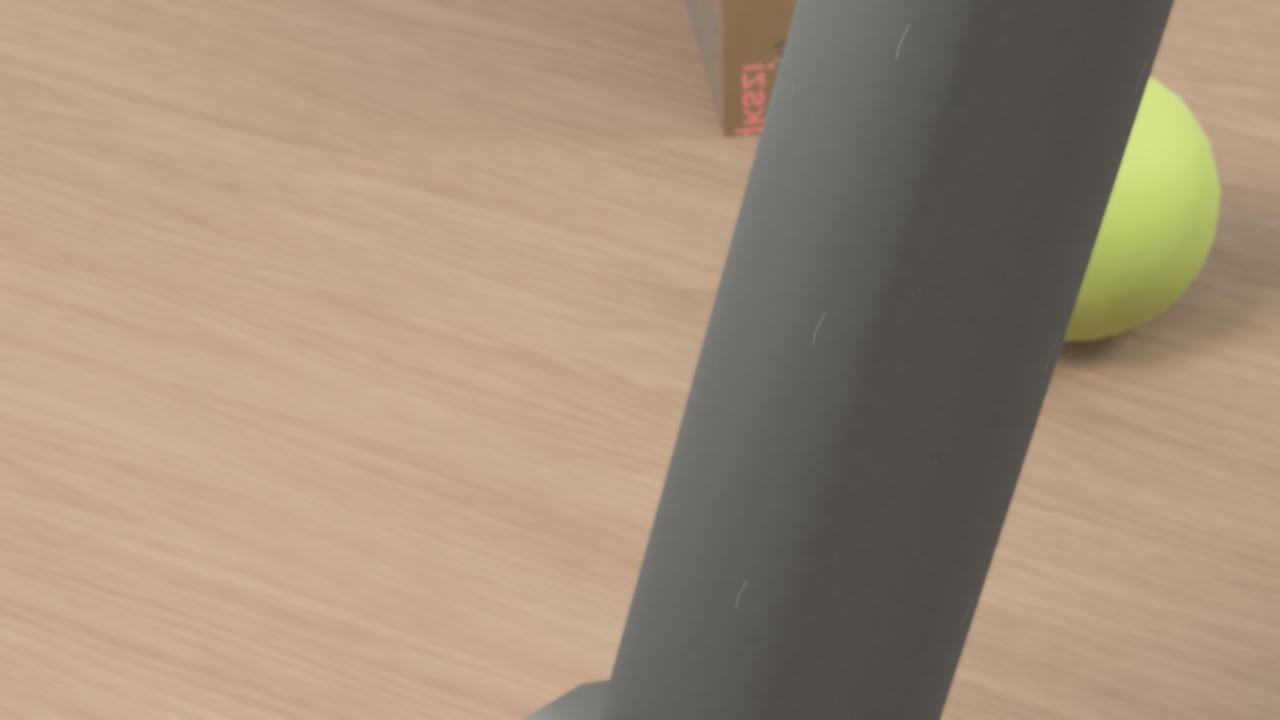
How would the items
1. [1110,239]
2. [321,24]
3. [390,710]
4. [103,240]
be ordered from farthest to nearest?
[321,24] → [103,240] → [1110,239] → [390,710]

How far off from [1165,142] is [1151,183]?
14 millimetres

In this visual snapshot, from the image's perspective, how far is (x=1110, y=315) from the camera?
99.1 centimetres

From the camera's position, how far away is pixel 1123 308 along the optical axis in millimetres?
990

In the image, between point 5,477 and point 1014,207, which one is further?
point 5,477

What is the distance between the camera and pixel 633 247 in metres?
1.06

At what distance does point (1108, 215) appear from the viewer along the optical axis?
97.3cm

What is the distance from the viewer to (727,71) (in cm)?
109.3

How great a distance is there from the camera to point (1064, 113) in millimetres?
557

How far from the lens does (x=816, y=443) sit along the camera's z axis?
58.1 cm

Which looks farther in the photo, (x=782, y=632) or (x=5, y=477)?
(x=5, y=477)

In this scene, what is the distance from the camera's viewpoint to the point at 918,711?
61.1cm

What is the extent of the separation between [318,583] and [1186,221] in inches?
10.26

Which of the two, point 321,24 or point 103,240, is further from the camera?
point 321,24

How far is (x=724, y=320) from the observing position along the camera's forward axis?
0.59 metres

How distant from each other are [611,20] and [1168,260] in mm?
252

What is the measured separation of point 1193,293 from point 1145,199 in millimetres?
73

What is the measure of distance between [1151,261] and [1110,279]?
1.3 cm

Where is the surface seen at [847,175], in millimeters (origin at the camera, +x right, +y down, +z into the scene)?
(33, -29, 564)

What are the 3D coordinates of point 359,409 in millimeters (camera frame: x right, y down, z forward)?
(-80, 14, 1008)

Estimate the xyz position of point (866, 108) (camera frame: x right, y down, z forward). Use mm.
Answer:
(36, -40, 559)

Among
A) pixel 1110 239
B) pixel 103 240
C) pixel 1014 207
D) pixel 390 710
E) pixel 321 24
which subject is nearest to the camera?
pixel 1014 207

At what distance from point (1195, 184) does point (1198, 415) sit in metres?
0.07
